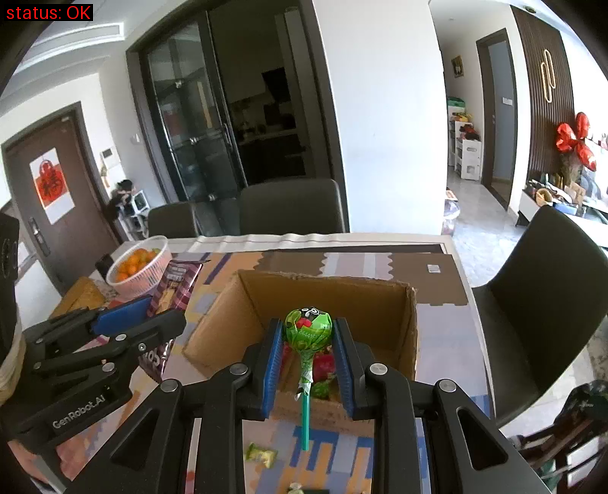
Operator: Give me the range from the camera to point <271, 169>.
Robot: 3315 millimetres
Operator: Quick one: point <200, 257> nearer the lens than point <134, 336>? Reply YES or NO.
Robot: NO
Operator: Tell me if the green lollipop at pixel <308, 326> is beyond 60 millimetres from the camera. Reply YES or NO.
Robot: YES
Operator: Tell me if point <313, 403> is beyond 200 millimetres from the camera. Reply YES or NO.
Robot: NO
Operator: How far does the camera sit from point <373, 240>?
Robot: 581 millimetres
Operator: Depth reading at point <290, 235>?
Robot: 667 millimetres
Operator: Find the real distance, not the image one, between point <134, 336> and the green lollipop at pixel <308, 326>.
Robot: 95 millimetres
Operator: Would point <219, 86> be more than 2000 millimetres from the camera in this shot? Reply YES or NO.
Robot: NO
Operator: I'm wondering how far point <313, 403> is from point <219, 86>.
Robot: 1698 millimetres
